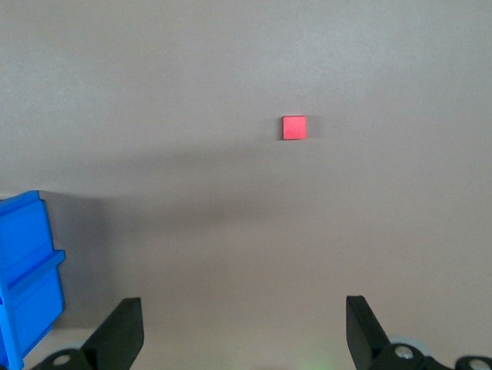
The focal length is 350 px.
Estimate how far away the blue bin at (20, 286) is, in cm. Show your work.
Actual span ≈ 26.9 cm
Opposite edges: (21, 194), (21, 367)
Span in pixels = 367 − 194 = 173 px
Distance from the camera = focal length × actual span / span in pixels = 350 × 26.9 / 173 = 54.4 cm
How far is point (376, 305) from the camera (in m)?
0.652
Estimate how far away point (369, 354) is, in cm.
11.4
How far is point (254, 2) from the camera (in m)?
0.534
